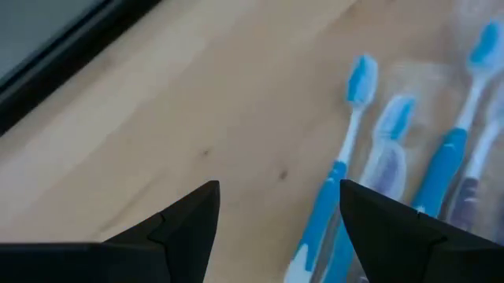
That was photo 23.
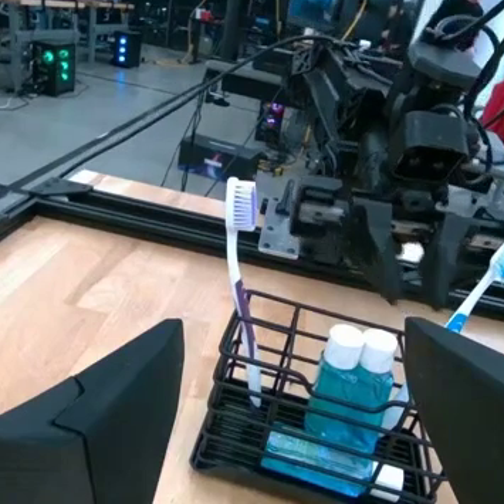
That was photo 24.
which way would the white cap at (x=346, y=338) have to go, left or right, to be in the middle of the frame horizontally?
Left.
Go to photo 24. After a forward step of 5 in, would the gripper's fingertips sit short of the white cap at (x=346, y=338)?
Yes.
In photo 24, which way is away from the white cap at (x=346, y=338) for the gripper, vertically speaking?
Up.
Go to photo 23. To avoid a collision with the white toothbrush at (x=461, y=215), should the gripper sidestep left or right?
Left.
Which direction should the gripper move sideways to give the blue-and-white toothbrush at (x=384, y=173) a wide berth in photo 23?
Left.
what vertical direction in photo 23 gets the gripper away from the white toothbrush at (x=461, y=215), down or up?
Up.
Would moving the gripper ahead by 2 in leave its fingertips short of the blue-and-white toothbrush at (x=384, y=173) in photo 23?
No.
